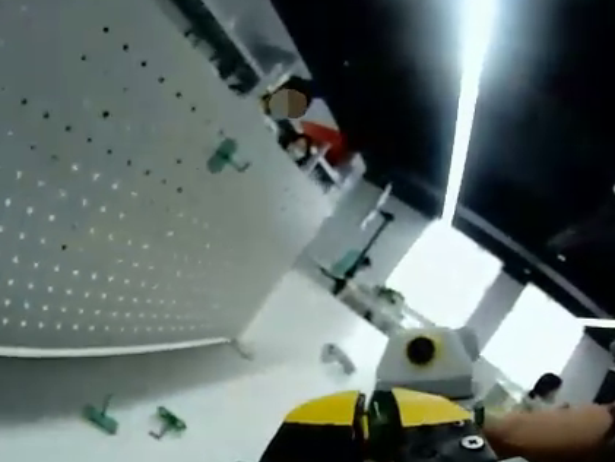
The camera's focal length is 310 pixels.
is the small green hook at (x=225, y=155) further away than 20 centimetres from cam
yes
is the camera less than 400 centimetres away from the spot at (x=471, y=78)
yes
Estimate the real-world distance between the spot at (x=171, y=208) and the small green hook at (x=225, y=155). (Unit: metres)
About 0.087 metres.
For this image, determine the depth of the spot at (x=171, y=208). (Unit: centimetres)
It's roughly 33.3 centimetres from the lens.
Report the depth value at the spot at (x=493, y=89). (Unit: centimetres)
I'd estimate 222.5 centimetres.
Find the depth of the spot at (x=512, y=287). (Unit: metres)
I'd say 4.583 metres.
